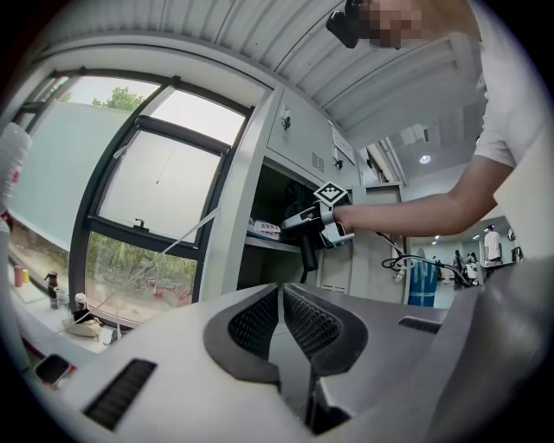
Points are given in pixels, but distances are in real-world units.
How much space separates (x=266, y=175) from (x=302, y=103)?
0.428 metres

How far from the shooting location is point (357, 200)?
36.3 centimetres

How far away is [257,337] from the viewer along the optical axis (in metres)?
0.071

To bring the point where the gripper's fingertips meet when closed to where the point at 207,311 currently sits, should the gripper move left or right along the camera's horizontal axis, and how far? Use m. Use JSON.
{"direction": "left", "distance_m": 0.048}

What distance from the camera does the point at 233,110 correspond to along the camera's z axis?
109.0cm

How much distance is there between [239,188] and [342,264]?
349 millimetres

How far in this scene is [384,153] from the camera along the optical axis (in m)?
3.378

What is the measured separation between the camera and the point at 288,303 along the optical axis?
0.316 ft

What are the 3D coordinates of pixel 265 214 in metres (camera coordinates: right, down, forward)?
(-0.072, -0.037, 0.734)

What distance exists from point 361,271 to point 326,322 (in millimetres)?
317

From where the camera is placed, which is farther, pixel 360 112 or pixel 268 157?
pixel 360 112

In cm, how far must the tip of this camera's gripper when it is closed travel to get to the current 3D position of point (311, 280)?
33.6

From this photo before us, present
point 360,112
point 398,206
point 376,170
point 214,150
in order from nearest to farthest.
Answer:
1. point 398,206
2. point 214,150
3. point 360,112
4. point 376,170

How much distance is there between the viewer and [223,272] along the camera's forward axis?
23.0cm

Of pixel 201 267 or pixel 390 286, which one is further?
pixel 201 267

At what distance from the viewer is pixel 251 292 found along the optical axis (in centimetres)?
8.8

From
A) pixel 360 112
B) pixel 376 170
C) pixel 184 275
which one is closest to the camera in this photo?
pixel 184 275

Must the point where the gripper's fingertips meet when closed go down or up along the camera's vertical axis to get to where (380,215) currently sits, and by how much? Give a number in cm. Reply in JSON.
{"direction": "up", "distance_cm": 6.6}

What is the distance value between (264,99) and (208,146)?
0.646 meters

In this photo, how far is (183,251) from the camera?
27.62 inches

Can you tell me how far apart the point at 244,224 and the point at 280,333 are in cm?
28.2

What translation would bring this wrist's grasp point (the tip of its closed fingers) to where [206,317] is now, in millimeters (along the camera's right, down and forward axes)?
(-46, -2, -55)

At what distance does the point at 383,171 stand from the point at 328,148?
211.47 inches

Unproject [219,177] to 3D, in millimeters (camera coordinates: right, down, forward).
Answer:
(-436, -320, 901)

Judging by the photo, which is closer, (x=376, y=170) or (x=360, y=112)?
(x=360, y=112)

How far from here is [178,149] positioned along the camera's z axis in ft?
2.519

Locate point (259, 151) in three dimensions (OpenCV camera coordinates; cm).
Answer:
(-4.8, -17.8, 31.3)
